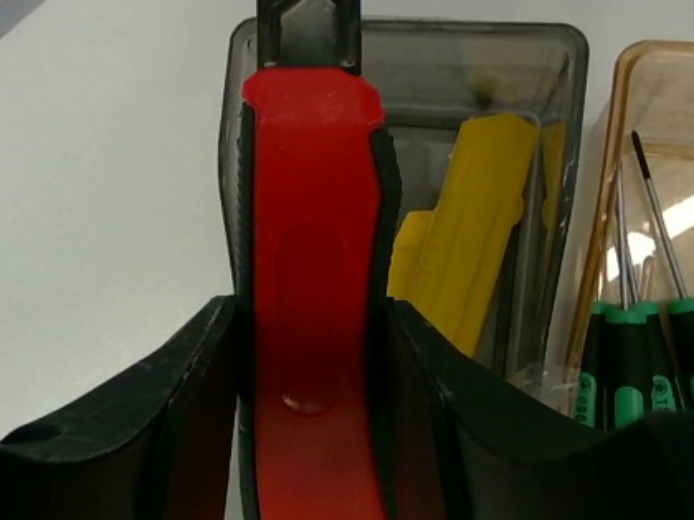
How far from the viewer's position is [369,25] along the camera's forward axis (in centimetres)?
15.0

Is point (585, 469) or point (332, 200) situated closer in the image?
point (585, 469)

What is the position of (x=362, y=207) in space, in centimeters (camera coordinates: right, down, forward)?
(0.3, -1.0, 12.2)

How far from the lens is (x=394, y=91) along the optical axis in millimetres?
193

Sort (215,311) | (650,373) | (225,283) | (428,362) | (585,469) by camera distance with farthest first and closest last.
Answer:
(225,283) > (650,373) > (215,311) > (428,362) > (585,469)

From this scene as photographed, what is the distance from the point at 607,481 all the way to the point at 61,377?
0.227 metres

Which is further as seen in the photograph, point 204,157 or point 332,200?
point 204,157

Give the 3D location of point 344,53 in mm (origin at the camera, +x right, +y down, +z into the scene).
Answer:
(-1, -40, 124)

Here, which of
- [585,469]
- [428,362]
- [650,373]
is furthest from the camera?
[650,373]

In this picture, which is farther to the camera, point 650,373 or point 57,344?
point 57,344

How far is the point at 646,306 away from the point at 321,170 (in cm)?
11.1

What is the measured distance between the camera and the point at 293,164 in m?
0.118

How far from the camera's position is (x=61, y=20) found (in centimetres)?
23.8

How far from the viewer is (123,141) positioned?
23.0cm

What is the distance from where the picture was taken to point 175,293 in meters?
0.224

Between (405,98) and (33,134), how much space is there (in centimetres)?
14.3

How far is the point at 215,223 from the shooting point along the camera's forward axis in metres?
0.222

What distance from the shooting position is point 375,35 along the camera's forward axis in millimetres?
151

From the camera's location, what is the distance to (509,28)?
141mm

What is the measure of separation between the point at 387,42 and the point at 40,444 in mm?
120

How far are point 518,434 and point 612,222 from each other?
0.137 meters

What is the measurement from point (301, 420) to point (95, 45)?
17.4cm

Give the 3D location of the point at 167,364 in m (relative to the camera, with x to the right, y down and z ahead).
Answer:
(-0.028, 0.016, 0.102)
